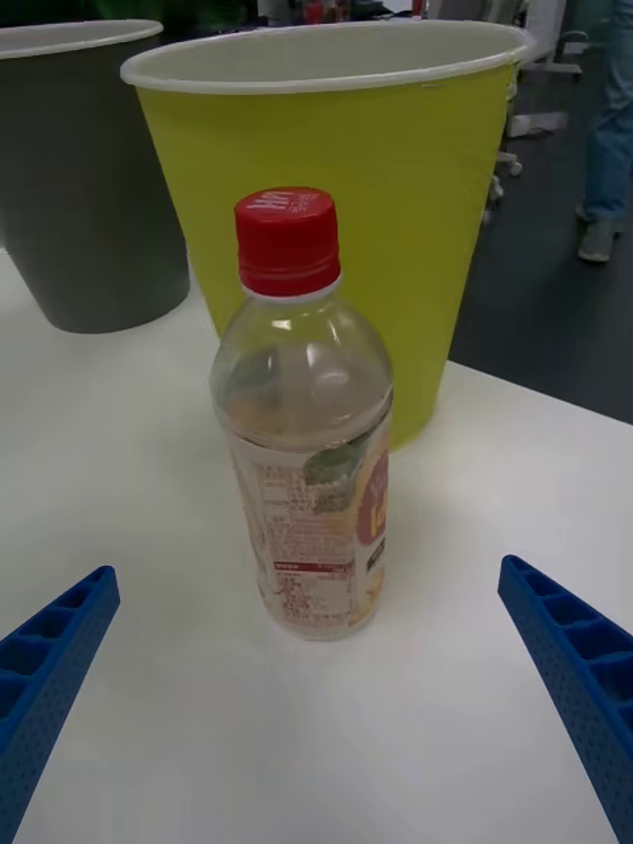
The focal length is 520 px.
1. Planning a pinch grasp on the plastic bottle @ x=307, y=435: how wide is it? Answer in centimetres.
6.2 cm
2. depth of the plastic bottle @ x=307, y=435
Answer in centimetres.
17.0 cm
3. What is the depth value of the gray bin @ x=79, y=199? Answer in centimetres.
41.5 cm
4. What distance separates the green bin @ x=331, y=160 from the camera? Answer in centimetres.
21.5 cm
